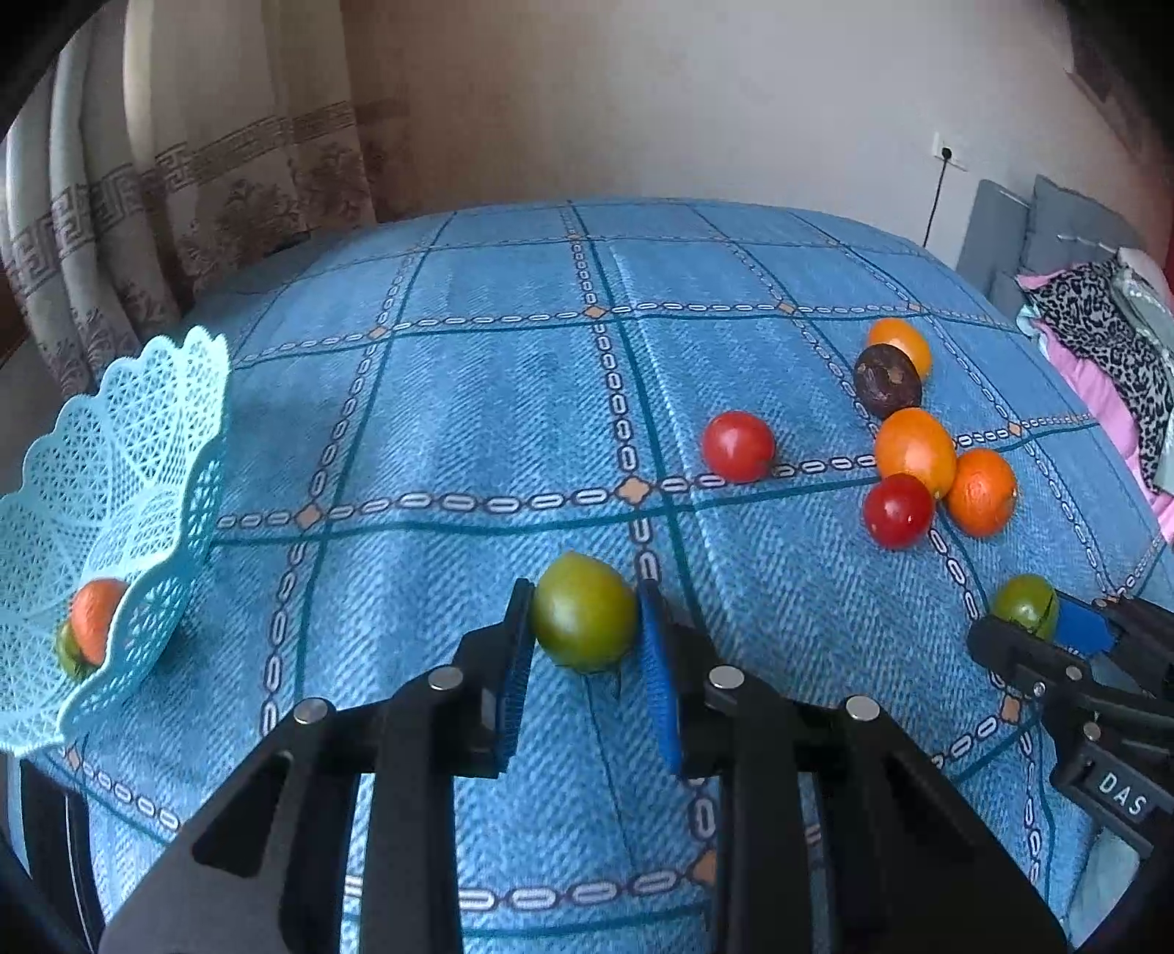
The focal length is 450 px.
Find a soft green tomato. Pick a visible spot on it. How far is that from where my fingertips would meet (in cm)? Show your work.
Where the fingertips would meet: at (582, 599), depth ≈ 13.1 cm
Soft green tomato: at (585, 607), depth ≈ 10.5 cm
Forward = object depth − fingertip depth = 10.5 − 13.1 = -2.6 cm
Right of the fingertips ≈ 0.1 cm
Down from the fingertips ≈ -0.5 cm
Total distance = √(forward² + right² + down²) = √((-2.6)² + 0.1² + (-0.5)²) = 2.6 cm
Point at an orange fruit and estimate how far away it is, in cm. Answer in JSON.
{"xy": [915, 445], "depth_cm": 14.3}
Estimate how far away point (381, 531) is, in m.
0.15
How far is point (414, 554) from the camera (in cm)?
14.3
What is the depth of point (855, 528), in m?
0.15
